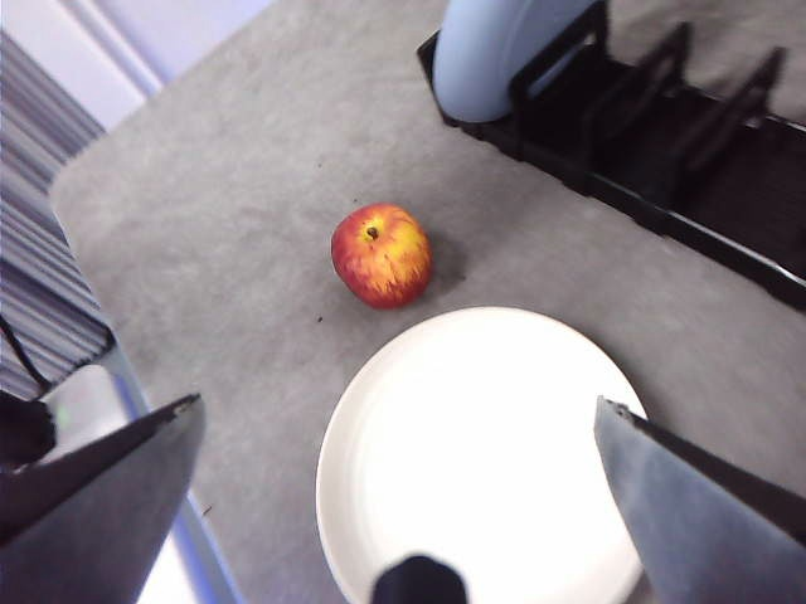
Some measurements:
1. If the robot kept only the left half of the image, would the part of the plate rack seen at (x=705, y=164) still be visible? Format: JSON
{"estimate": "no"}
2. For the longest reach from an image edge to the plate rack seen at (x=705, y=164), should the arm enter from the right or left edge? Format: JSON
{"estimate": "left"}
